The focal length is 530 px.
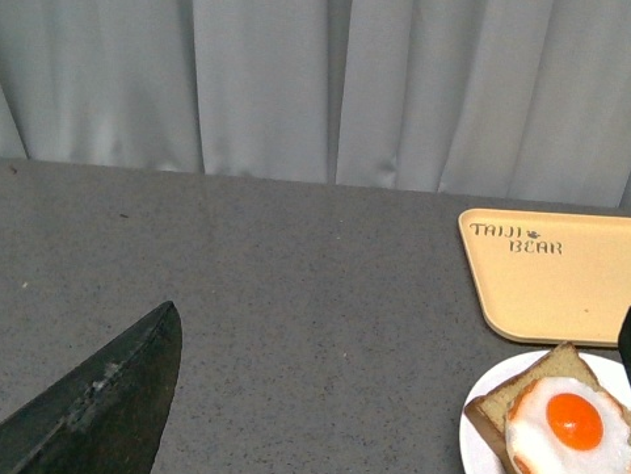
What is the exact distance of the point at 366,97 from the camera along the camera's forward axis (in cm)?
64.1

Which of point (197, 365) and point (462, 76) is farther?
point (462, 76)

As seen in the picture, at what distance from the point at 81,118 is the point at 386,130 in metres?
0.417

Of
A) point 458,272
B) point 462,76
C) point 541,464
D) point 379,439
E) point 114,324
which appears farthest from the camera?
point 462,76

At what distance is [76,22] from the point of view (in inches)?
25.76

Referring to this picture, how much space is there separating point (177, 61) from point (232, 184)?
17.1 centimetres

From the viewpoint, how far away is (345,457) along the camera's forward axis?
0.384m

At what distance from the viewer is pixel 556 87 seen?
61.6 centimetres

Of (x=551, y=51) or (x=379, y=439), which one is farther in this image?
(x=551, y=51)

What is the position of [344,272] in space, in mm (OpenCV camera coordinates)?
(32, 38, 568)

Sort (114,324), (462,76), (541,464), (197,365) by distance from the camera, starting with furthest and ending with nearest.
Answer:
(462,76)
(114,324)
(197,365)
(541,464)

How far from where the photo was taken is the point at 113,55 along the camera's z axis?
2.098ft

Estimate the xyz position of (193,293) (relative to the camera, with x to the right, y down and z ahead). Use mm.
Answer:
(-121, 56, 534)

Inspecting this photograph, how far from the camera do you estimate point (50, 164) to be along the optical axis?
75.6 cm

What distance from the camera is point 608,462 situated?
0.330 metres

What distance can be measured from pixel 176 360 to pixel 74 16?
680 millimetres

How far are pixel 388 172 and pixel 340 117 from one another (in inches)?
4.03

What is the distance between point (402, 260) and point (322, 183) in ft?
0.653

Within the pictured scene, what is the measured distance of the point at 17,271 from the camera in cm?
55.9

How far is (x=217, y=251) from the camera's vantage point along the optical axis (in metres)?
0.595

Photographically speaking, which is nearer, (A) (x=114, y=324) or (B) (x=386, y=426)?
(B) (x=386, y=426)

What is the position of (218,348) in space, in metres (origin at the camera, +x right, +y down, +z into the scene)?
(-0.085, 0.098, 0.471)

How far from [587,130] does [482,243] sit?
20.4 centimetres
